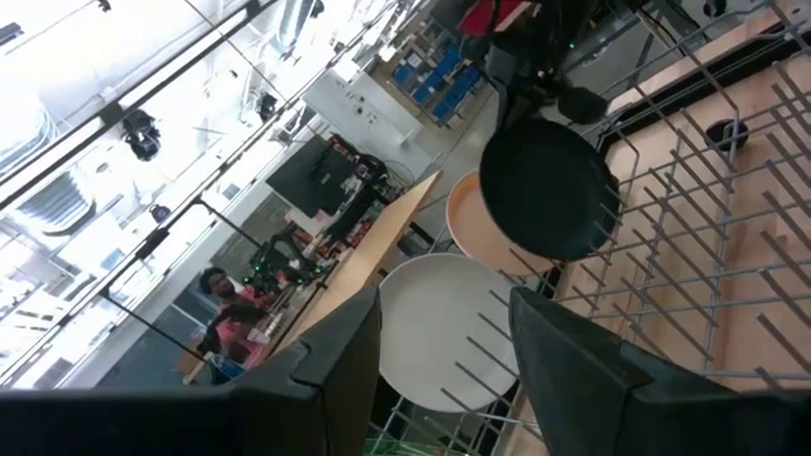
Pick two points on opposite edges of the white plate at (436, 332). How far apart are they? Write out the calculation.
Physical size ≈ 19.0 cm
Opposite edges: (448, 253), (448, 412)
Size in pixels = 412 - 253 = 159 px
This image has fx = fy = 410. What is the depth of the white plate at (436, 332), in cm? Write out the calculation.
Depth = focal length × physical size / size in pixels = 410 × 19.0 / 159 = 49.0 cm
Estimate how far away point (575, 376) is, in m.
0.07
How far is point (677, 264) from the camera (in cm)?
45.8
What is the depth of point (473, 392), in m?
0.46
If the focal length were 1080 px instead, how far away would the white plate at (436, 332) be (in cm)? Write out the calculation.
Depth = focal length × physical size / size in pixels = 1080 × 19.0 / 159 = 129.1 cm
